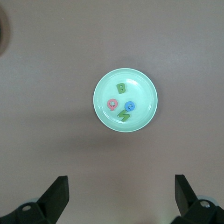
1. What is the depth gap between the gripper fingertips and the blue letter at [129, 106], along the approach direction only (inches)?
17 in
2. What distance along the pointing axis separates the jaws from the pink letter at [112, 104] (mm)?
423 mm
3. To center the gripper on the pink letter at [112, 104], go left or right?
left
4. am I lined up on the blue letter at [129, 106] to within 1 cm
nope
